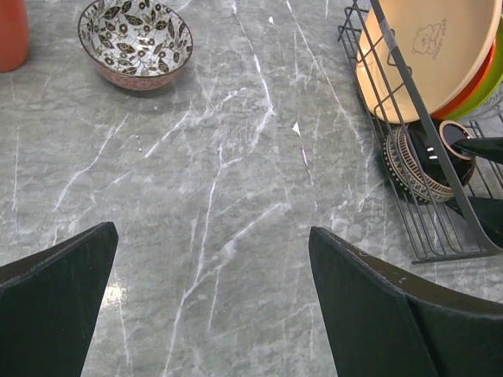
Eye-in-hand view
Query: How far away along the pointing direction is the green plate at (477, 97) from the gripper fingertips? Measure in m. Number only.
Result: 0.272
Query: How far laterally do the gripper fingers have to travel to be aligned with the green plate at (477, 97)? Measure in m.
Result: right: 0.310
Query: distance from camera to the pink patterned bowl at (136, 42)? Measure in m. Number only.
Result: 0.400
Query: Is the gripper more to the left than the pink patterned bowl at (136, 42) is? True or false?
Result: False.
